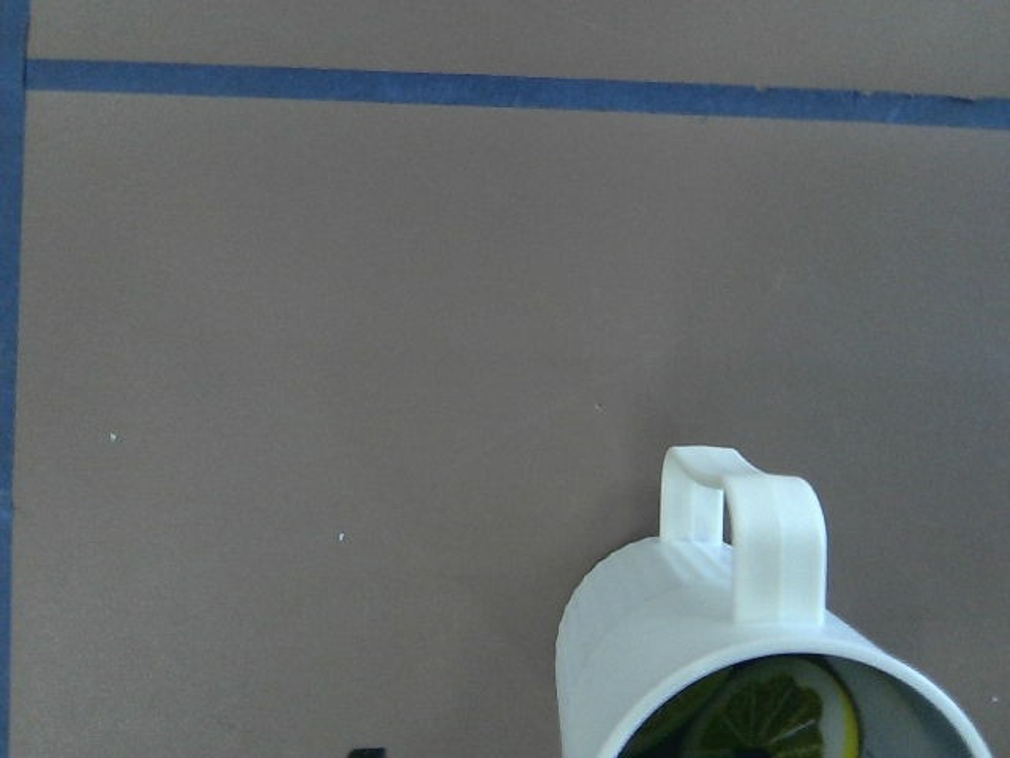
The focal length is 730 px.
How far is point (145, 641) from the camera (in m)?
0.233
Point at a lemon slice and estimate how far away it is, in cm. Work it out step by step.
Position in the image: (783, 706)
Opposite edges: (707, 706), (852, 706)
Size in pixels = 852 − 707 = 145 px
Actual size ≈ 3.7 cm
Depth = focal length × actual size ÷ size in pixels = 730 × 3.7 ÷ 145 = 18.6 cm
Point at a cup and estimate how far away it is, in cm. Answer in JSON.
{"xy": [682, 607], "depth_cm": 16.7}
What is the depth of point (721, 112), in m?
0.229
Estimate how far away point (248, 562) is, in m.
0.233
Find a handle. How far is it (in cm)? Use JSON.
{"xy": [780, 540], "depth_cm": 14.8}
